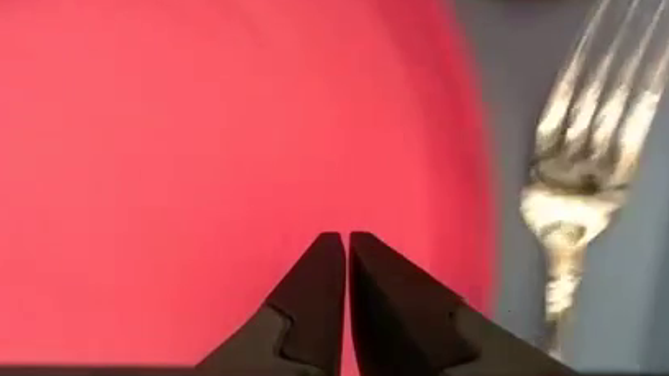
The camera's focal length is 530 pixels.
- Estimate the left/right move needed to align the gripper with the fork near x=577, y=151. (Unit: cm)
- 6.7 centimeters to the right
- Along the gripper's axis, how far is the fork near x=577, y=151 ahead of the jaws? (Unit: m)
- 0.044 meters
